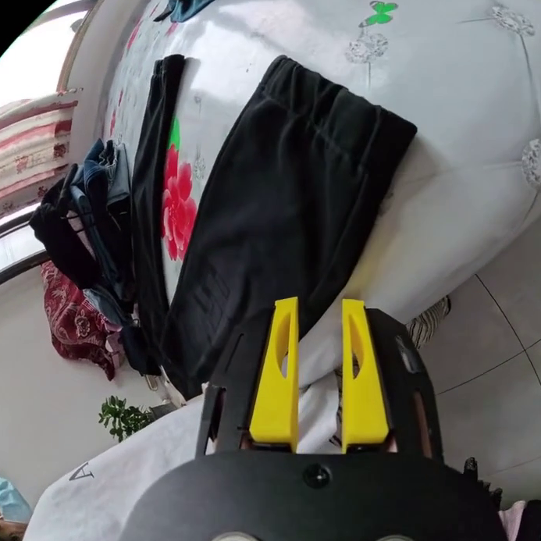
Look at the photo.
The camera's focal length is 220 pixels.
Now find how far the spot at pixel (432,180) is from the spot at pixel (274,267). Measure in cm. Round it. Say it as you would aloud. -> Fourteen centimetres.
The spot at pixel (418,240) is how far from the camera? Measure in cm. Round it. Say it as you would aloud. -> Eleven centimetres.
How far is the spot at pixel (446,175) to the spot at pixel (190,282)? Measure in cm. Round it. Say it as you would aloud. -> Thirty-four centimetres.
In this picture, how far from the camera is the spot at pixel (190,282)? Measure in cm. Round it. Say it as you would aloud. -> Thirty-four centimetres.
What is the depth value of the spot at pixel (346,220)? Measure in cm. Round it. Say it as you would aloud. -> Thirteen centimetres.
